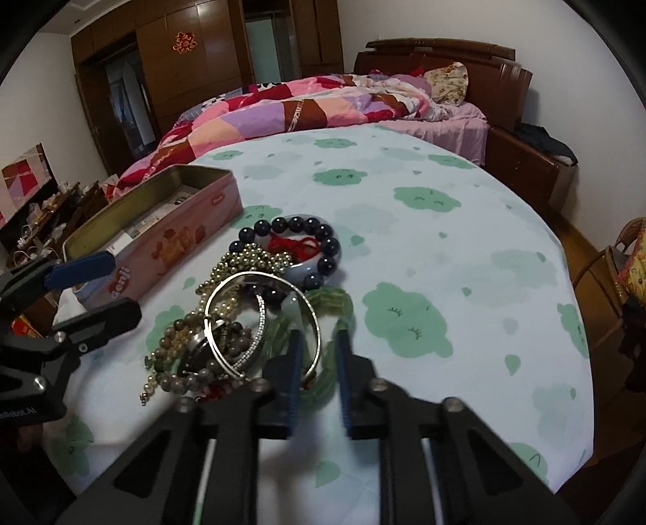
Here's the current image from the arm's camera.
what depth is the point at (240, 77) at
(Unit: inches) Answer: About 89.4 inches from the camera.
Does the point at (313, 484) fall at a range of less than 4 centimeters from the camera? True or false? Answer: false
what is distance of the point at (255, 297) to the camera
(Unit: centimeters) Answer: The camera is 16.2 centimeters from the point at (255, 297).
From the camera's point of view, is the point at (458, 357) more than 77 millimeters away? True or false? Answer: true
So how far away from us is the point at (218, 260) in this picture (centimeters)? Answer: That's 20.3 centimeters.
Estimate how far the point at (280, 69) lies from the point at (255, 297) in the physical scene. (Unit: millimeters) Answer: Straight line: 4196 millimeters.
